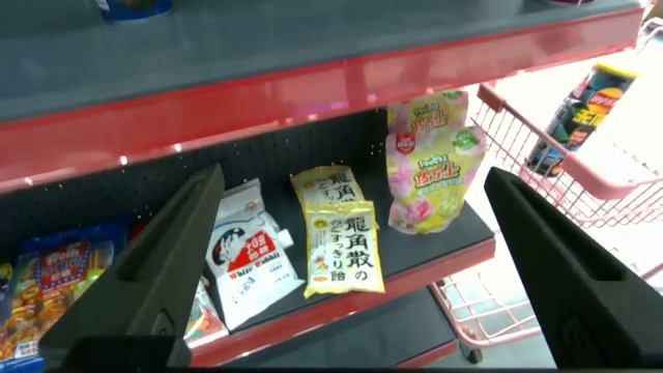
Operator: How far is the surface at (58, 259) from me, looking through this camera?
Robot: About 58.6 cm
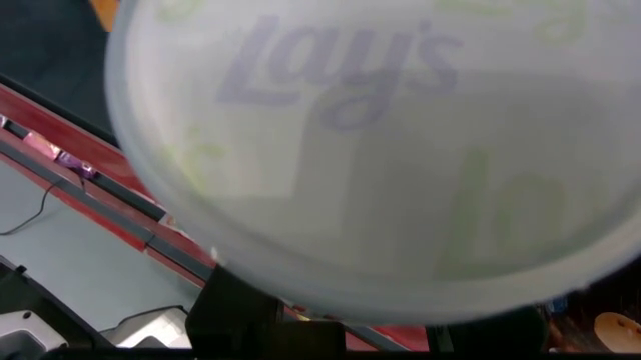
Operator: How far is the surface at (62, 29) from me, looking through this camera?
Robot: About 40.1 cm
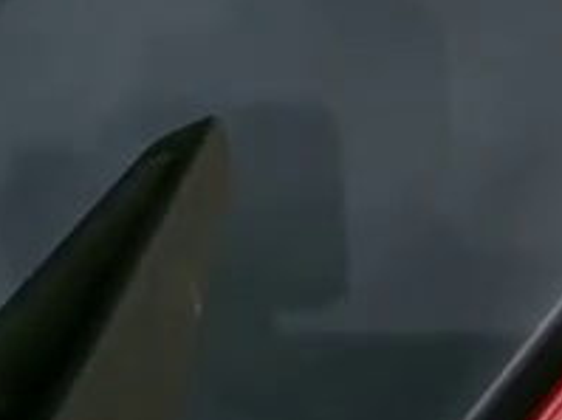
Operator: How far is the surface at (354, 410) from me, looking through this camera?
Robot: About 18.8 cm
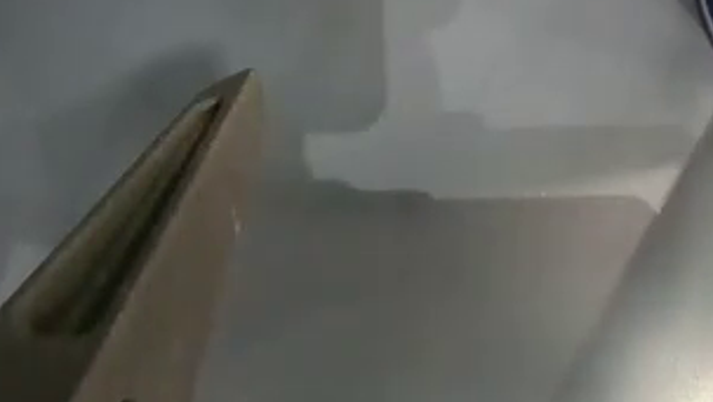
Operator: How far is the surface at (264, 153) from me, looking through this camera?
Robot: About 15.0 cm
